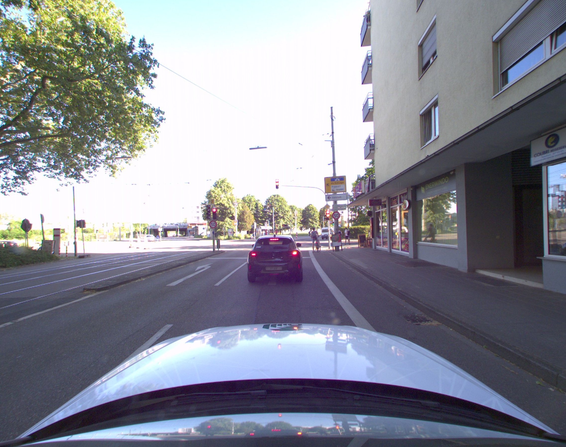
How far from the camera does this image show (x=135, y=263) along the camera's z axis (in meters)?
12.4

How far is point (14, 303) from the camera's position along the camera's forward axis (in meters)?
5.28

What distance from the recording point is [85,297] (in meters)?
5.62

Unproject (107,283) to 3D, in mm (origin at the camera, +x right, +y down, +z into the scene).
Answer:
(-4964, 1696, 6691)

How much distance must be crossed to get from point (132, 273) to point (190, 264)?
138 inches

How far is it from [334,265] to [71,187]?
70.5 ft

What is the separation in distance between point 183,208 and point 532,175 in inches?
2440

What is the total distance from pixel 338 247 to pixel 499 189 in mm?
14652

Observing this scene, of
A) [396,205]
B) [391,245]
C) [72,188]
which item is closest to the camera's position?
[396,205]

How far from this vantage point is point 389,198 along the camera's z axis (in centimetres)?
1379

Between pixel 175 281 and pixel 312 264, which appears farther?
pixel 312 264

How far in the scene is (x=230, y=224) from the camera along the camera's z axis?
61808mm

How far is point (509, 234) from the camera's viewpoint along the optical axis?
7.02 m

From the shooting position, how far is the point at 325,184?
17762mm

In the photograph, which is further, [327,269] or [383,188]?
[383,188]

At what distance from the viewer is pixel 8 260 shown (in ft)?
42.9

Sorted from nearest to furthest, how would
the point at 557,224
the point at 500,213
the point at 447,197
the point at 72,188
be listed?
the point at 557,224
the point at 500,213
the point at 447,197
the point at 72,188

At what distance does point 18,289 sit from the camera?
6859 millimetres

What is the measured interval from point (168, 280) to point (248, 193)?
7083cm

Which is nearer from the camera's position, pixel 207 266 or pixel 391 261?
pixel 391 261

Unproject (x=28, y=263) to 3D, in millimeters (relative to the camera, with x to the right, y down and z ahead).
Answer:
(-15184, 2391, 14026)

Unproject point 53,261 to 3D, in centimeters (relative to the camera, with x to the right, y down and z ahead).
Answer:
(-1520, 250, 1558)

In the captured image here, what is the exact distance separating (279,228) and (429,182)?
6740 cm
